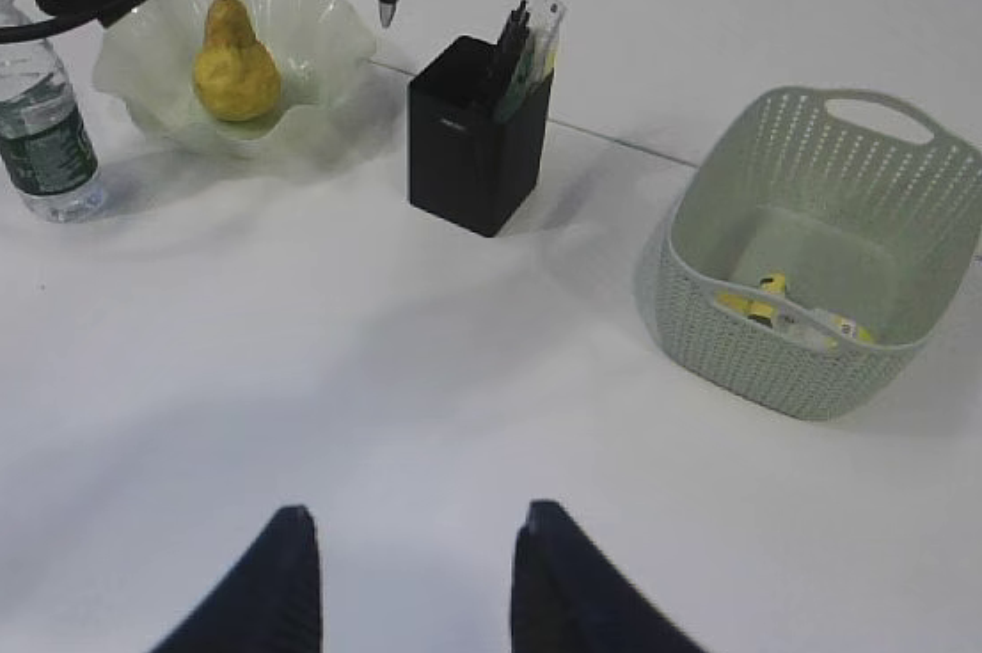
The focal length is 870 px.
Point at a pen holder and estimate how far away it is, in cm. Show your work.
Position in the image: (473, 165)
Opposite edges: (409, 125), (540, 147)
Size in the image = √((540 - 409)² + (147 - 125)²) = 133 px
Actual size ≈ 9.6 cm
Depth = focal length × actual size / size in the image = 870 × 9.6 / 133 = 62.8 cm
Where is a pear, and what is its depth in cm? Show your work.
Position in the image: (235, 70)
Opposite edges: (193, 76), (260, 42)
Size in the image = √((260 - 193)² + (76 - 42)²) = 75 px
Actual size ≈ 5.8 cm
Depth = focal length × actual size / size in the image = 870 × 5.8 / 75 = 67.3 cm
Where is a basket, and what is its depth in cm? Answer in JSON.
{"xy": [867, 219], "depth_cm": 61.0}
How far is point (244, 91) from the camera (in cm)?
67.8
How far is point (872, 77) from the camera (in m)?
0.741
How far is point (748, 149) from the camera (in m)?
0.600
